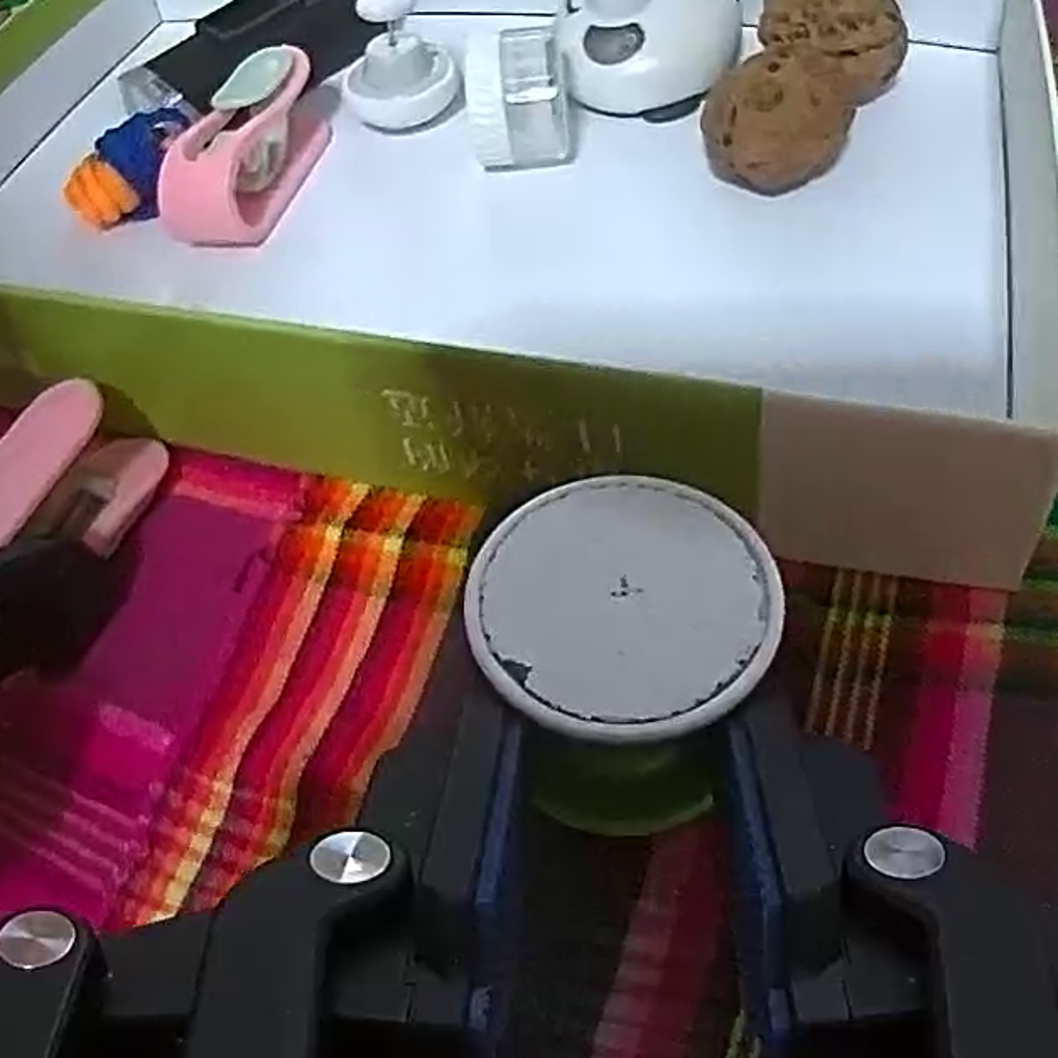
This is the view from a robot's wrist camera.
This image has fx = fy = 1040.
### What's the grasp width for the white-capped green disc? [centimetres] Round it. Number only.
3

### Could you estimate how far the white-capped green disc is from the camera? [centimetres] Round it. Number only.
11

